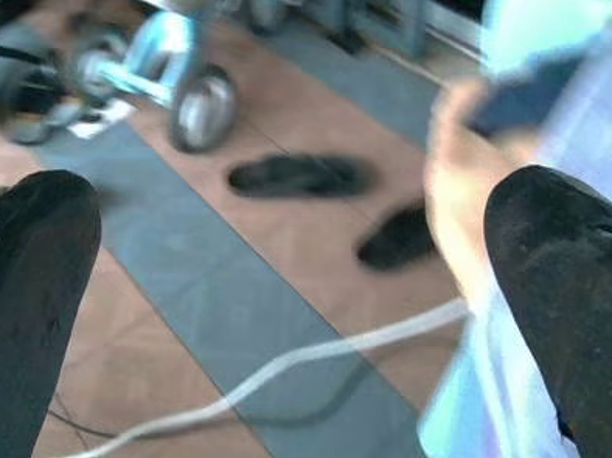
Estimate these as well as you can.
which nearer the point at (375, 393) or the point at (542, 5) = point at (542, 5)
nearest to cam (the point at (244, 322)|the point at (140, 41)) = point at (244, 322)
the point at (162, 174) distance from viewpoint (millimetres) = 1143
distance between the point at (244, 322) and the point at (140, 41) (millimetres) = 581
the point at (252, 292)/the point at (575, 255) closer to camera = point at (575, 255)
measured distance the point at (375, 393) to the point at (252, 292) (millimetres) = 238
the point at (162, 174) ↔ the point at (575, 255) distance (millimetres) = 1108
